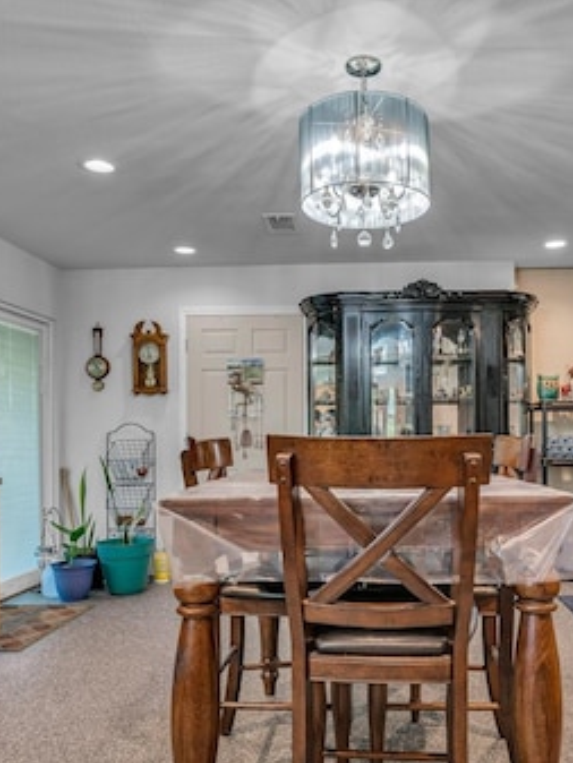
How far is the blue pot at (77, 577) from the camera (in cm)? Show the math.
Edge pixels: (74, 558), (74, 602)
Actual span ≈ 28.9 cm
Span in pixels = 602 − 558 = 44 px
Focal length ≈ 680 px
Distance from the camera = focal length × actual span ÷ span in pixels = 680 × 28.9 ÷ 44 = 446.6 cm
